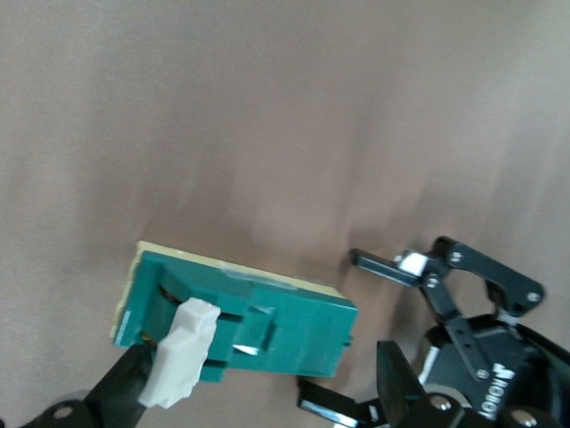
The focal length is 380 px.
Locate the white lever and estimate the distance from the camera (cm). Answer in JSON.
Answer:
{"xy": [181, 356], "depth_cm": 12.8}

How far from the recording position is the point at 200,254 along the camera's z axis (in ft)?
0.642

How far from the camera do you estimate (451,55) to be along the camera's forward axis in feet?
0.750

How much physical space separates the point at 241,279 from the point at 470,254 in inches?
4.86

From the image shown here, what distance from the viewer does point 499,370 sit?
8.05 inches

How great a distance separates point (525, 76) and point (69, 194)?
0.945 feet

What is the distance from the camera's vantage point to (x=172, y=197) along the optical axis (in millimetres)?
185

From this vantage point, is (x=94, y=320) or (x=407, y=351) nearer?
(x=94, y=320)

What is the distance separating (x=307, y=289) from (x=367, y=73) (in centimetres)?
12.4

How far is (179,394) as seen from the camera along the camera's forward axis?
0.134 metres

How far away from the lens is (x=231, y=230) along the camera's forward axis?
200mm

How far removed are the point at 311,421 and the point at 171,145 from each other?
0.196m

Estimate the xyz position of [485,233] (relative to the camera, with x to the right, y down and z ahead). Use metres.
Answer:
(0.146, 0.014, 0.274)

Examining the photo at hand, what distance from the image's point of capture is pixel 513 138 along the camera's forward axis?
26.4 centimetres

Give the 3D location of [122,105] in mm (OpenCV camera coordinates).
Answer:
(-72, -48, 168)

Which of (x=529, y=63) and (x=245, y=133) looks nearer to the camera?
(x=245, y=133)

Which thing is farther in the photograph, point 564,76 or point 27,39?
point 564,76

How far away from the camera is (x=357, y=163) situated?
0.220 meters
